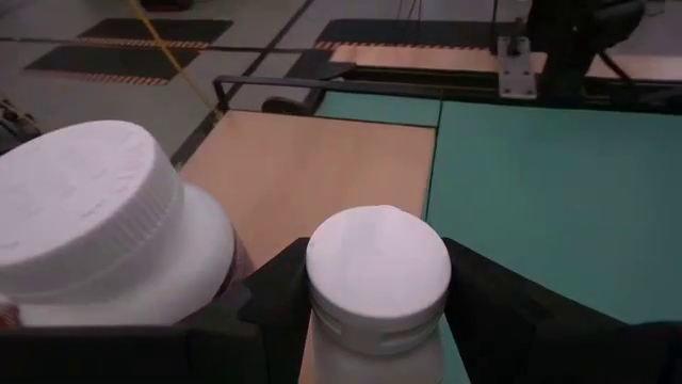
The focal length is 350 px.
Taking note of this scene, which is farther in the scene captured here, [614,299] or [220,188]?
[614,299]

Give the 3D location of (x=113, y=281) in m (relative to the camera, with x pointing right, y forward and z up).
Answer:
(-0.061, 0.091, -0.023)

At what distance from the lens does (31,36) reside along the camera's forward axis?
327.2 cm

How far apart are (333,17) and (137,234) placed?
3120 millimetres

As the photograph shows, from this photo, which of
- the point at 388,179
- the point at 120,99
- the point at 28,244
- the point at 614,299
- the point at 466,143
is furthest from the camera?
the point at 120,99

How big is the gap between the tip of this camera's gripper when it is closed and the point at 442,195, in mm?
334

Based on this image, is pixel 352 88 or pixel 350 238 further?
pixel 352 88

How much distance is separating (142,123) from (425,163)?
2359 mm

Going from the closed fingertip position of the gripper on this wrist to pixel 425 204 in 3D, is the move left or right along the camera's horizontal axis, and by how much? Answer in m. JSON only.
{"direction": "right", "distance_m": 0.047}

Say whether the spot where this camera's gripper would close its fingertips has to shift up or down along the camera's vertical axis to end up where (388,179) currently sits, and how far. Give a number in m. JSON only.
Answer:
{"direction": "up", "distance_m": 0.031}

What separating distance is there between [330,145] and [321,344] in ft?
0.689

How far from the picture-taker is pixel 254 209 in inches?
10.03

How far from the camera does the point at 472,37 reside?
2348mm

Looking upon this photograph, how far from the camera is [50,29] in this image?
3.375 meters

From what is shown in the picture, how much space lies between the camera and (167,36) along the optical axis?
116.80 inches

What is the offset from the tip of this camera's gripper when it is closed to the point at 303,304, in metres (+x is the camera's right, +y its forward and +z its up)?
(-0.021, -0.020, -0.009)

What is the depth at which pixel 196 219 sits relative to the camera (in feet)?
0.366

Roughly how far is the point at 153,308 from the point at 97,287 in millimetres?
16

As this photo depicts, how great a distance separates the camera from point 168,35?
116.69 inches

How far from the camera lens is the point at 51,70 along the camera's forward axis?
2785 millimetres

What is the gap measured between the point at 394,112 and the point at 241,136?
0.964 ft

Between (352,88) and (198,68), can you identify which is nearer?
(352,88)

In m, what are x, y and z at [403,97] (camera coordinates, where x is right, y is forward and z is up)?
(0.097, 0.561, 0.159)

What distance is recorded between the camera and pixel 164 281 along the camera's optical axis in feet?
0.324

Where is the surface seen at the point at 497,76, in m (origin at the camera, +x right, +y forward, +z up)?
(0.247, 0.553, 0.192)

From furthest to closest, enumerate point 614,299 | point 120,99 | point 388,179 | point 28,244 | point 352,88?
1. point 120,99
2. point 352,88
3. point 614,299
4. point 388,179
5. point 28,244

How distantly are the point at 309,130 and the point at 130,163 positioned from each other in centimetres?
22.2
